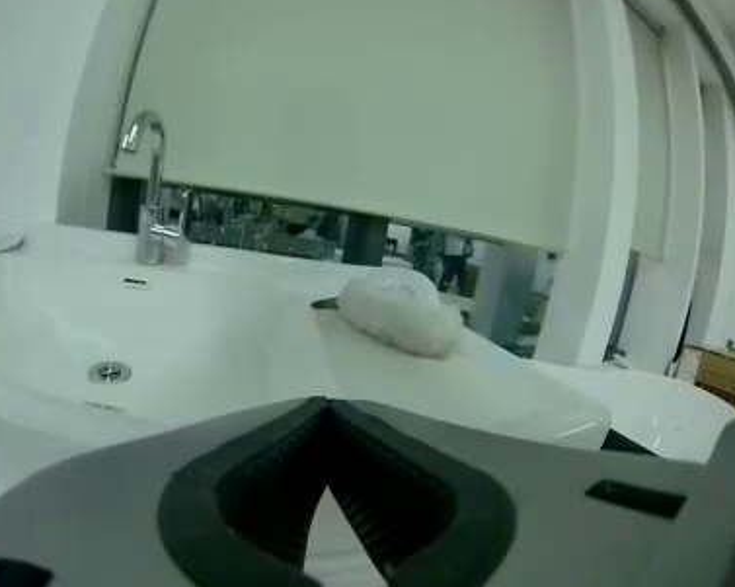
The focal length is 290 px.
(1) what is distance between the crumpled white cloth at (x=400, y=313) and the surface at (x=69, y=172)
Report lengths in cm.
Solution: 74.3 cm.
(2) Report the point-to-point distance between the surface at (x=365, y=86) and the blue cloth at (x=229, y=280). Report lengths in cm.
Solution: No blue cloth in view.
